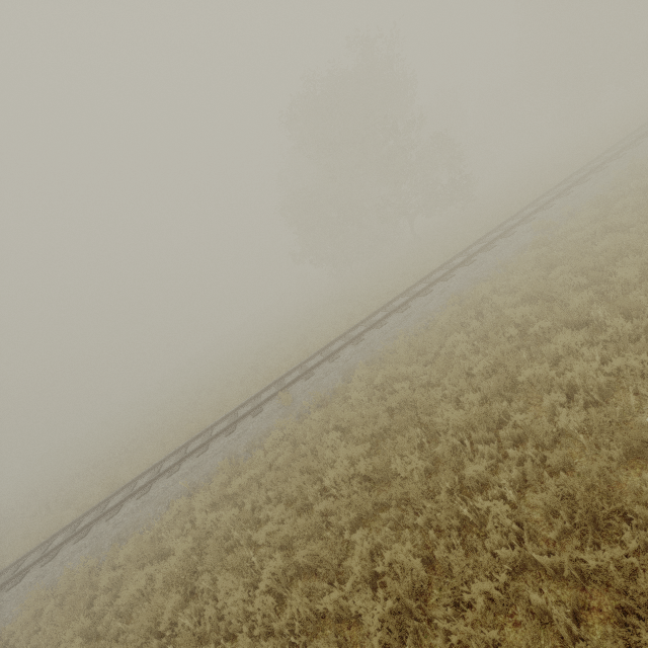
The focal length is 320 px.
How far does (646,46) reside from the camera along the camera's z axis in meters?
31.1

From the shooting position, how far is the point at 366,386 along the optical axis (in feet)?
33.8

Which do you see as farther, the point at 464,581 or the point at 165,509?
the point at 165,509

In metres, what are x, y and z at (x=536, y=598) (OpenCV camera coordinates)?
(2.26, 2.93, 3.45)

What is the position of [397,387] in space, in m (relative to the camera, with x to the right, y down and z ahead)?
(1.99, 1.71, 8.77)

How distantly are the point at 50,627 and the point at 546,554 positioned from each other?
11.6m

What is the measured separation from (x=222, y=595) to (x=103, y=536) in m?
7.99

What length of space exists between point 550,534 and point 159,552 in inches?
364

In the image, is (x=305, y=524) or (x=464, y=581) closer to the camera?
(x=464, y=581)

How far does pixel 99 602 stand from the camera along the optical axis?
25.8ft

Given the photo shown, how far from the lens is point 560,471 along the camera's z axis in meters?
4.38

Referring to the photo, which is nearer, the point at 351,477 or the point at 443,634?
the point at 443,634

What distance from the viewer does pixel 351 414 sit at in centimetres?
874

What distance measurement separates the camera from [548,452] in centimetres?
477

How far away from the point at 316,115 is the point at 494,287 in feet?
70.5

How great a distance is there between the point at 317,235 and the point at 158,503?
95.9 feet

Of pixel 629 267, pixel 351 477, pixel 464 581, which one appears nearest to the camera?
pixel 464 581

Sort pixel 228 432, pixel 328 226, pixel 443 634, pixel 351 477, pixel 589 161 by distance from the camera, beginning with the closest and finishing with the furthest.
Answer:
1. pixel 443 634
2. pixel 351 477
3. pixel 228 432
4. pixel 589 161
5. pixel 328 226

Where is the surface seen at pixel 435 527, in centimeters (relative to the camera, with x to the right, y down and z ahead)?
(161, 291, 465)

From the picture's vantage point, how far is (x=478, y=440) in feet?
19.3

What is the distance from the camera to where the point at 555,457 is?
4.63 m
